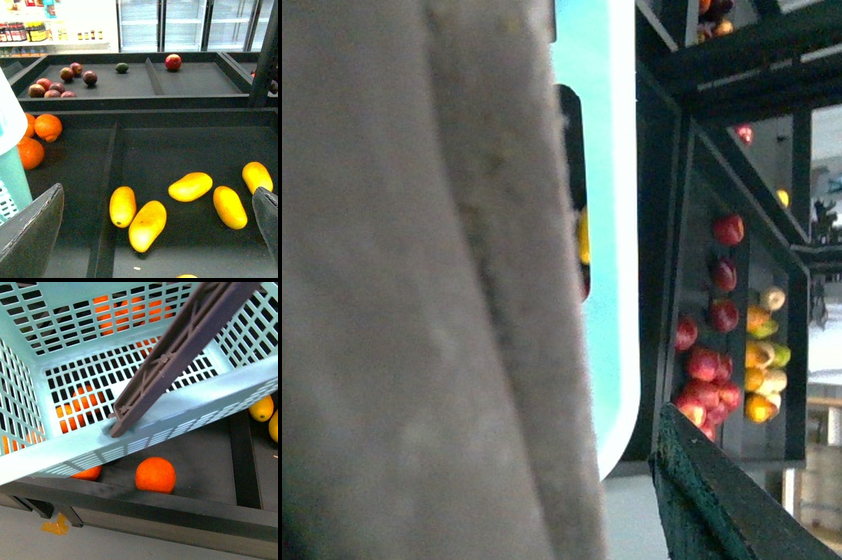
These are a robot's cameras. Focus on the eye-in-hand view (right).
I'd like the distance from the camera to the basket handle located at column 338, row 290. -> about 8.2 cm
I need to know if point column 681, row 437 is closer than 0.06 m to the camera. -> no
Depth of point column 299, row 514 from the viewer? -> about 7.9 cm
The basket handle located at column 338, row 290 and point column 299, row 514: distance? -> about 3.6 cm
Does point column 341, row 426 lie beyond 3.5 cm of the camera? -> yes
